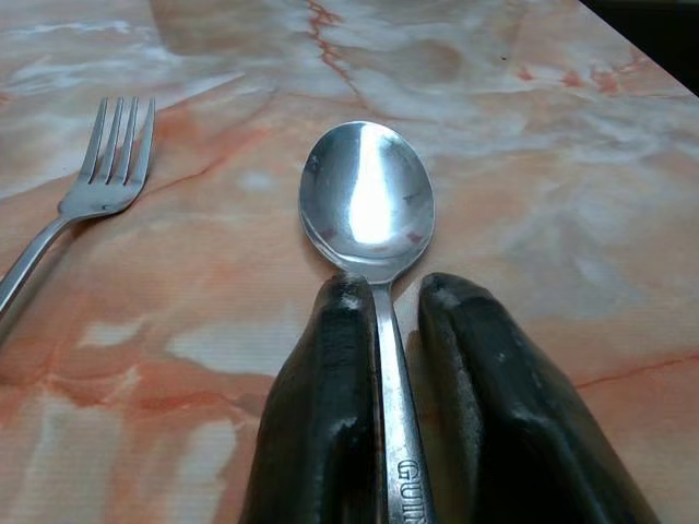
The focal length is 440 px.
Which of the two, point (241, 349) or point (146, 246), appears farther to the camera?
point (146, 246)

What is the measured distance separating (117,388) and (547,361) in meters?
0.090

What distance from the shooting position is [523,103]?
205 mm

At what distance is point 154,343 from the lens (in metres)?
0.108

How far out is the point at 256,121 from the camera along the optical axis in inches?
7.26

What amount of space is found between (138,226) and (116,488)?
7.8 cm

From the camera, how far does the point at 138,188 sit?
148mm

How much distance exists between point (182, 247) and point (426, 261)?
72 millimetres

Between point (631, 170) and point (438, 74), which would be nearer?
point (631, 170)

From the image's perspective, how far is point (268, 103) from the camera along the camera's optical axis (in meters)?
0.197

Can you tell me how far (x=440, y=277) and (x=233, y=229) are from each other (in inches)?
2.61

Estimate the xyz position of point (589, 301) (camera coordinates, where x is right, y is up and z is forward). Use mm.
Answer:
(65, -12, 119)

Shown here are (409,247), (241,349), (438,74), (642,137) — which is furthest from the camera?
(438,74)

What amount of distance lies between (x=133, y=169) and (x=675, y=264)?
0.177 meters

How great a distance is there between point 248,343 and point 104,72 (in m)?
0.187

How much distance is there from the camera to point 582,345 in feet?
0.357

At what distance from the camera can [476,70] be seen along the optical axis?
0.759ft

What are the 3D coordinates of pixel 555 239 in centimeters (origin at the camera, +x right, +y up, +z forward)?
(6.4, 0.6, 13.6)

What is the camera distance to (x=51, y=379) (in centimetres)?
10.0

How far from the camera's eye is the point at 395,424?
0.083 metres

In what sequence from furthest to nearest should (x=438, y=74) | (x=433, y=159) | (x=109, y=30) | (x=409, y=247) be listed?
(x=109, y=30) > (x=438, y=74) > (x=433, y=159) > (x=409, y=247)

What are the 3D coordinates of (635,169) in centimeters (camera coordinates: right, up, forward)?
(10.8, 3.4, 16.6)

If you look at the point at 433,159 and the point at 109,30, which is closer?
the point at 433,159
